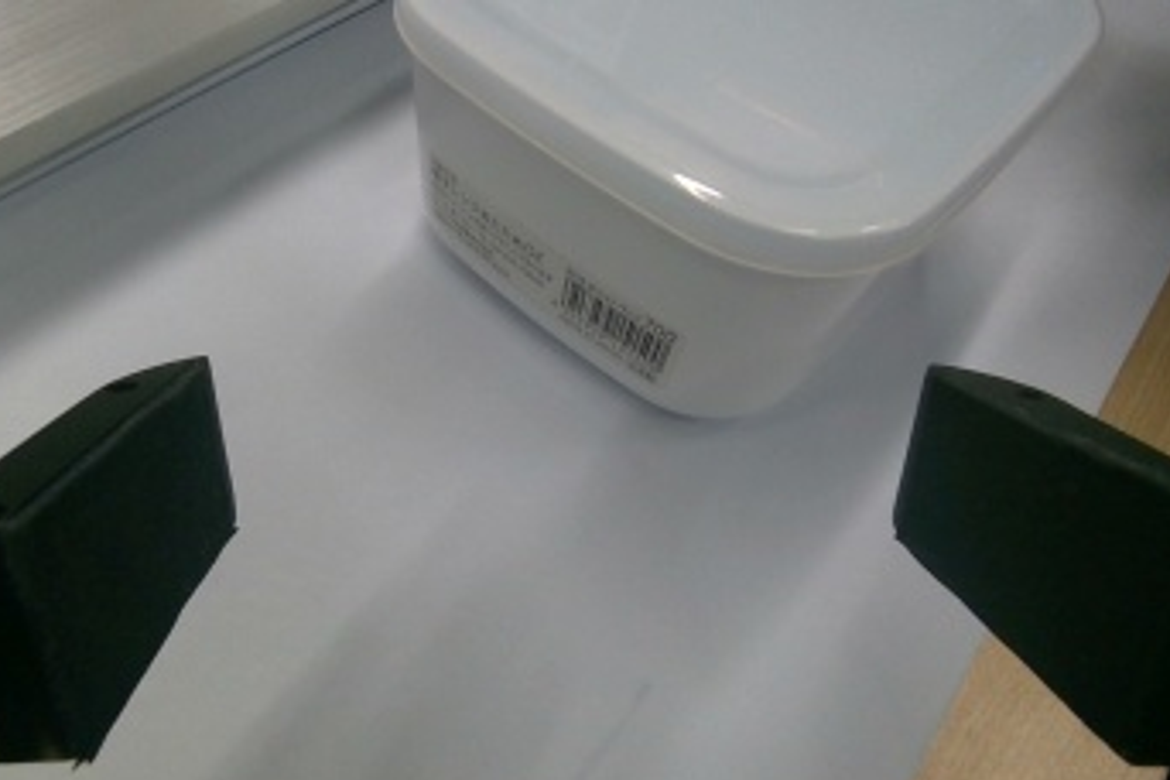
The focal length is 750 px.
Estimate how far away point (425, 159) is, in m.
0.16
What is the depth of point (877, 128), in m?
0.12
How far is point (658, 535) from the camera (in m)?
0.15
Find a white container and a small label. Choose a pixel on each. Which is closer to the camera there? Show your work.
White container: at (703, 155), depth ≈ 11.7 cm
Small label: at (617, 326), depth ≈ 15.1 cm
Comparison: 11.7 < 15.1
Answer: white container
